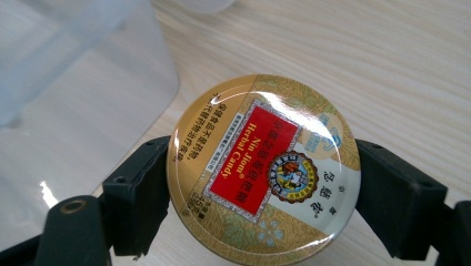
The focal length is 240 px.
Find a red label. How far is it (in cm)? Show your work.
Location: (266, 136)
Opposite edges: (232, 203), (276, 115)
Apparent size = √((276 − 232)² + (203 − 115)²) = 98 px
Real size ≈ 3.0 cm
Distance from the camera = focal length × real size ÷ apparent size = 240 × 3.0 ÷ 98 = 7.3 cm
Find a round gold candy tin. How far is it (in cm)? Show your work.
Location: (263, 160)
Opposite edges: (168, 169), (359, 169)
Apparent size = 359 − 168 = 191 px
Real size ≈ 5.9 cm
Distance from the camera = focal length × real size ÷ apparent size = 240 × 5.9 ÷ 191 = 7.4 cm
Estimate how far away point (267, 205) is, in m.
0.071
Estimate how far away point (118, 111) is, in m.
0.187
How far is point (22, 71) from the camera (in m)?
0.086
